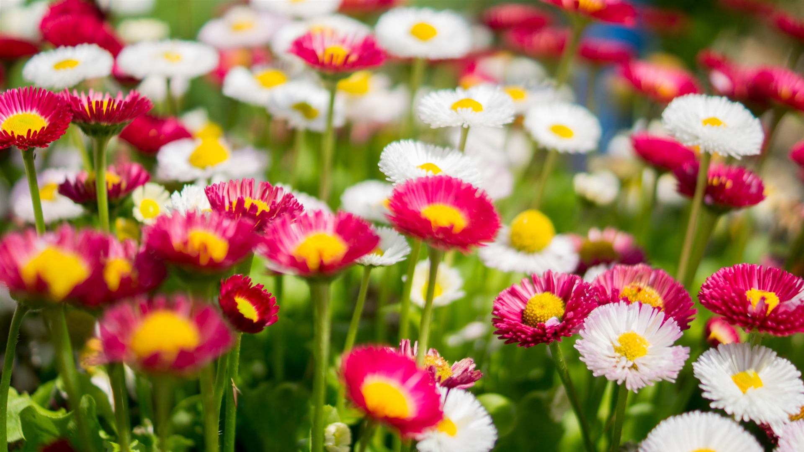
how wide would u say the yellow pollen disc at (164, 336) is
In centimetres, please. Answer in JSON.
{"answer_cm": 1.4}
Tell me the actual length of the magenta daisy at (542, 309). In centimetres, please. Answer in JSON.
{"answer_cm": 3.0}
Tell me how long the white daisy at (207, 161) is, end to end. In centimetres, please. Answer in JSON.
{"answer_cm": 4.1}
